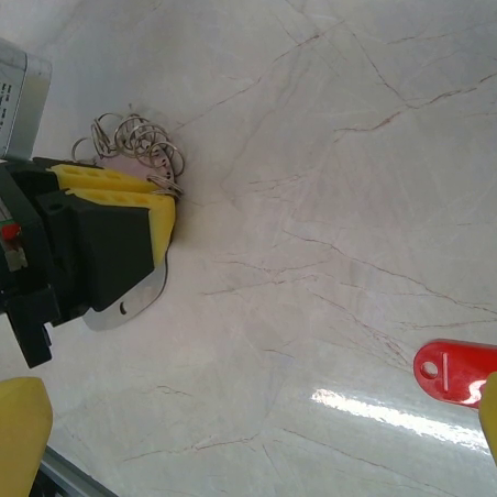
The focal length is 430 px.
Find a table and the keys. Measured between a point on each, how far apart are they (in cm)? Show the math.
Table: pixel (405, 134), depth ≈ 16.9 cm
Keys: pixel (476, 371), depth ≈ 15.2 cm
Gap in the image plane ≈ 9.0 cm
Depth gap = 16.9 - 15.2 = 1.7 cm
Straight-line distance = √(gap in the image plane² + depth gap²) = √(9.0² + 1.7²) = 9.2 cm
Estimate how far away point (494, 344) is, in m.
0.150
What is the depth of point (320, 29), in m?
0.192
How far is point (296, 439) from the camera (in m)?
0.206
